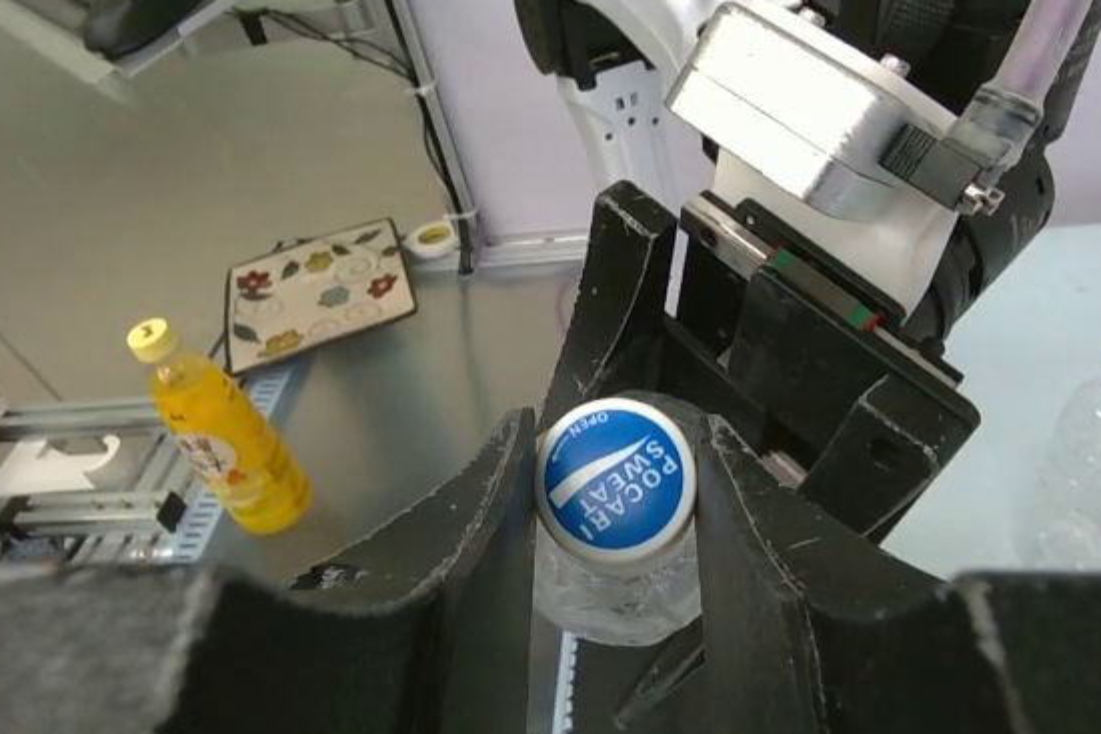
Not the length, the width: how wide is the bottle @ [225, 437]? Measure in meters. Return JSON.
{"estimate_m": 0.061}
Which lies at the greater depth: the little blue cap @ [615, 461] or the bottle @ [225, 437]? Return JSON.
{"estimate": "bottle"}
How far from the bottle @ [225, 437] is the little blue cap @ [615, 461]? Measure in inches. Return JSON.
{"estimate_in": 23.1}
